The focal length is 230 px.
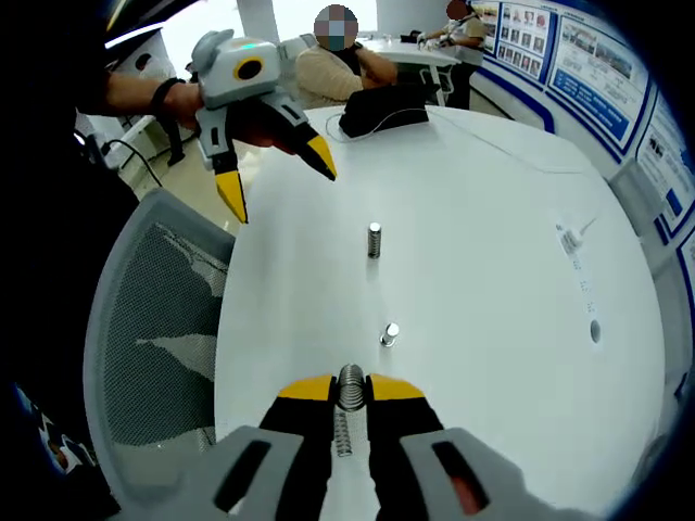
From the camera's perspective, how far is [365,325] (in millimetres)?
259

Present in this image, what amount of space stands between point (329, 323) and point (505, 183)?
422 mm

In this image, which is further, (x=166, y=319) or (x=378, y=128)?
(x=378, y=128)

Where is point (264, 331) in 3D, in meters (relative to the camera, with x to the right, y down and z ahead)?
(-0.109, 0.078, 0.261)

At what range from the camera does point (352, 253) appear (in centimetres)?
30.5

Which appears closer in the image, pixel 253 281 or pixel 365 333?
pixel 365 333

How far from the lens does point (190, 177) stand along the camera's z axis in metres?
1.794

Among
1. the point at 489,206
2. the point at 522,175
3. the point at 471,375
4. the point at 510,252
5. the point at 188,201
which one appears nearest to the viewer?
the point at 471,375

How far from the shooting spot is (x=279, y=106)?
0.183 metres

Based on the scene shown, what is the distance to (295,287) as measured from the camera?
0.287m

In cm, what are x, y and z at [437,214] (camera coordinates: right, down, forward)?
(13.1, -8.4, 33.0)

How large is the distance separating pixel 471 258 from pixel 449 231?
53 millimetres

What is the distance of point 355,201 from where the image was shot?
35.0 cm

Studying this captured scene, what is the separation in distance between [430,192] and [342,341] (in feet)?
0.896

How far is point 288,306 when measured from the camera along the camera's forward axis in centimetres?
27.5

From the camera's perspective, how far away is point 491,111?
2.076 metres

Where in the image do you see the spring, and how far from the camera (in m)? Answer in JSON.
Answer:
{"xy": [350, 382], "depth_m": 0.108}

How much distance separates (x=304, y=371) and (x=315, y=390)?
0.554 ft

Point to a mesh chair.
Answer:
[151,327]
